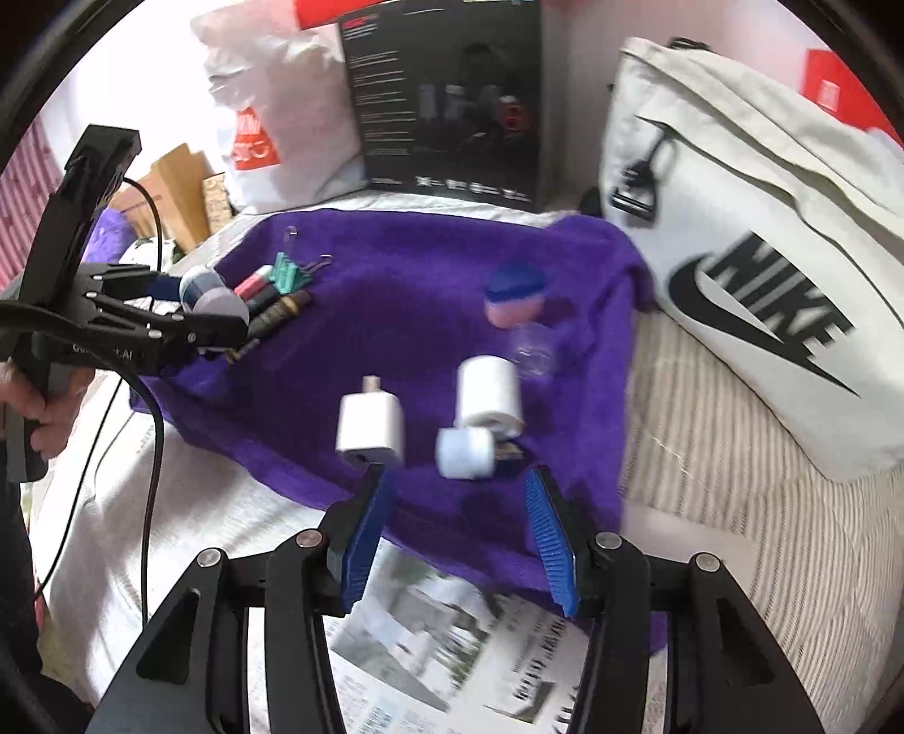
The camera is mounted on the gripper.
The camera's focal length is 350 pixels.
If something is placed just right of the white charger at pixel <372, 422> in the picture, is it on the side of the white charger at pixel <372, 422> that faces the blue lid at pixel <516, 281>?
(A) yes
(B) no
A
A guess about which side of the blue lid at pixel <516, 281> the white charger at pixel <372, 422> is on turned out incorrect. Which side was guessed, right or left?
(A) right
(B) left
A
